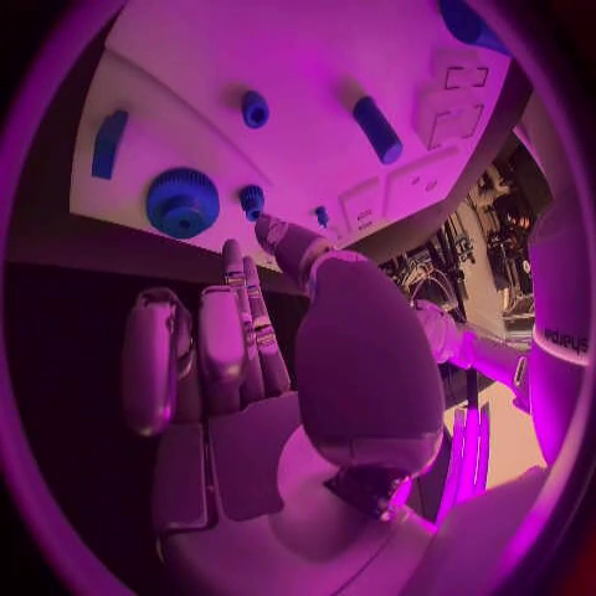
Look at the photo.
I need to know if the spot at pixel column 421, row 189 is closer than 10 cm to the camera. nope
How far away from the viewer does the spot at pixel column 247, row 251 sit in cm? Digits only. 22.8
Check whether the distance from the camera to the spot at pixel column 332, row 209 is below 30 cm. yep
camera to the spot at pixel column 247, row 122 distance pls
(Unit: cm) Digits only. 7.3
